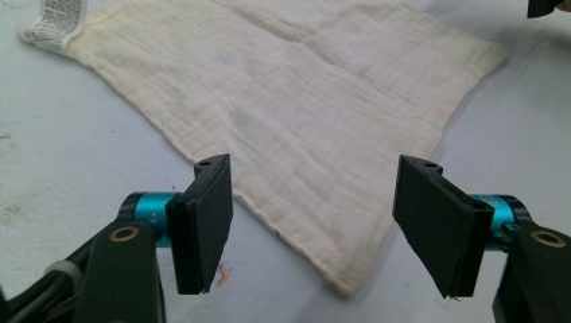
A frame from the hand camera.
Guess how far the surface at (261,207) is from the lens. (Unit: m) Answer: Approx. 0.16 meters.
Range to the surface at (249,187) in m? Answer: Approx. 0.16 meters.
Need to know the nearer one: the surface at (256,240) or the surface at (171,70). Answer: The surface at (256,240).
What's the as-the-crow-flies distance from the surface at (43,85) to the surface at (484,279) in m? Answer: Approx. 0.29 meters.
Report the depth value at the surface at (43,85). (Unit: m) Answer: Approx. 0.20 meters.
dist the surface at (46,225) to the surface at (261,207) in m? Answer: Approx. 0.10 meters.
